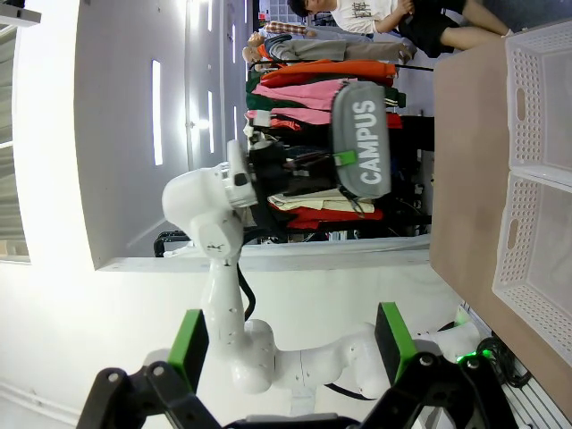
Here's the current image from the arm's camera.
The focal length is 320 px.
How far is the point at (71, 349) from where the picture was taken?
About 6.4 ft
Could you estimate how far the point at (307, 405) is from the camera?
About 6.6 ft
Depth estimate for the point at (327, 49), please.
About 9.2 ft
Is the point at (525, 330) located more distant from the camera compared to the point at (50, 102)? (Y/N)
N
